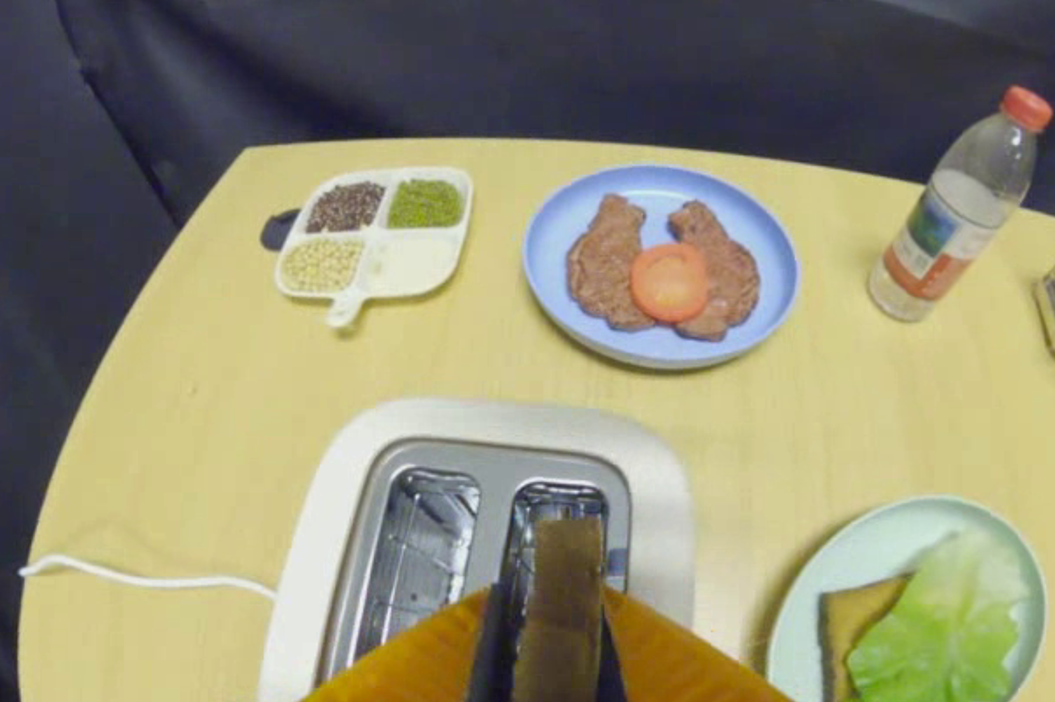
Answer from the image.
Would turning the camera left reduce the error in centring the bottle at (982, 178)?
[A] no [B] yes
[A] no
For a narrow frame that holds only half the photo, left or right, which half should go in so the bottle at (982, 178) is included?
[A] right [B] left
[A] right
